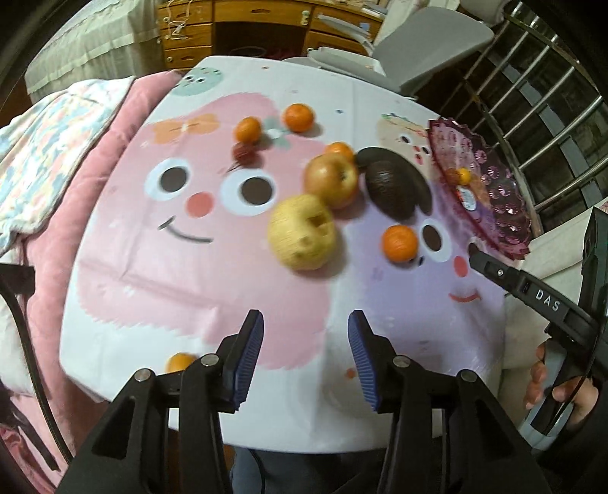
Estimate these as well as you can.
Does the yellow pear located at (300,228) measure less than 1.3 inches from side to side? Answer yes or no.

No.

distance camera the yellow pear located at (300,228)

Around 7.8 inches.

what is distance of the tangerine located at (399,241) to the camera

Around 9.6 inches.

